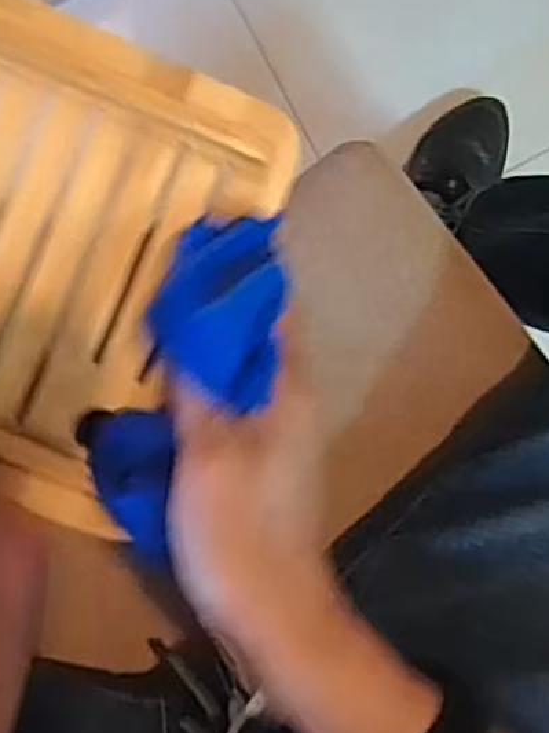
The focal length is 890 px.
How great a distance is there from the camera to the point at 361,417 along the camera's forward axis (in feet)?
1.714

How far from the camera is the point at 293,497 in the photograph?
1.062ft

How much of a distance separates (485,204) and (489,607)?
0.438 metres

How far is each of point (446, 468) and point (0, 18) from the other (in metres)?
0.323

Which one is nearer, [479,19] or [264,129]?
[264,129]

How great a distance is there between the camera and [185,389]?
1.103ft

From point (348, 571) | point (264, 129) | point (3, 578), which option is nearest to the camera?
point (3, 578)

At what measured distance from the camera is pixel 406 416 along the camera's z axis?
20.81 inches

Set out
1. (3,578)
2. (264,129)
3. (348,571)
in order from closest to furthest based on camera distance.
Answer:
1. (3,578)
2. (264,129)
3. (348,571)

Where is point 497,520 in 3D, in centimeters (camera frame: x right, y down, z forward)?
(11.1, 7.5, 47.0)

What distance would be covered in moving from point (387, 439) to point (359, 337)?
6.0 cm

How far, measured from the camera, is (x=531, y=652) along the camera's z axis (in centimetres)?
43.5

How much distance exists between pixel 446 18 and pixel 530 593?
758 mm

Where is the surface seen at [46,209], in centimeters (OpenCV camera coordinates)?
(-9.1, -6.3, 34.6)

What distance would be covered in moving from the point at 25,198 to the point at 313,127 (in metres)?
0.701

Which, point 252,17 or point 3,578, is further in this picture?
point 252,17

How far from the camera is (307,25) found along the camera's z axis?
38.39 inches

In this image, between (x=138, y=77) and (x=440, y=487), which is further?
(x=440, y=487)

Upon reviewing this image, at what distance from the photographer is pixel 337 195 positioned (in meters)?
0.533

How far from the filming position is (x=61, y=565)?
49.4cm

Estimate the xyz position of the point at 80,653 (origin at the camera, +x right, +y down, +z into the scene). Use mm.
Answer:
(-105, 152, 504)

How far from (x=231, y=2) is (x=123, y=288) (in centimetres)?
71.4

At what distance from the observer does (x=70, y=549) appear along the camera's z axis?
1.627 feet
